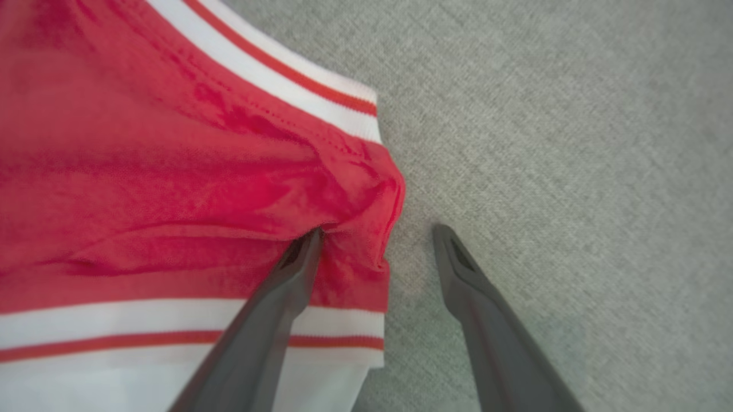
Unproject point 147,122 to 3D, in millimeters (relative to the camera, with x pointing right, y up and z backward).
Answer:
(-64, 25, -81)

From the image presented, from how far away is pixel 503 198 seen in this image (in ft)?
0.310

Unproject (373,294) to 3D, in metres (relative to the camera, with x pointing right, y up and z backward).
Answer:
(0.002, -0.029, -0.092)

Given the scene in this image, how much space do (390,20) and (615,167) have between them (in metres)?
0.092

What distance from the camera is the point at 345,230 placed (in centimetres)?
8.9

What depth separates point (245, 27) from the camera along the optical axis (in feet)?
0.269

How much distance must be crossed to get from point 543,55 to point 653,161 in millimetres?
57

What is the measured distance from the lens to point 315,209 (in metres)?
0.088

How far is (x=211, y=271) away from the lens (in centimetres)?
8.8

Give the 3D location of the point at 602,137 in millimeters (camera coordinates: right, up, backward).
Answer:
(82, 23, -95)

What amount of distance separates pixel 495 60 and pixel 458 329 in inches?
3.61

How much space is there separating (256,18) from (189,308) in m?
0.091

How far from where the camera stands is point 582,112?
93 millimetres

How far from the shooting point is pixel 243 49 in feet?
0.271

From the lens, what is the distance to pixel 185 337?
0.086 metres

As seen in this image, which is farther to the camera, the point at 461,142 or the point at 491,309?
the point at 461,142

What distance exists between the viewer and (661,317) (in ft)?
0.343

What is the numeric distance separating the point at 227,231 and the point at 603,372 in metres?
0.149
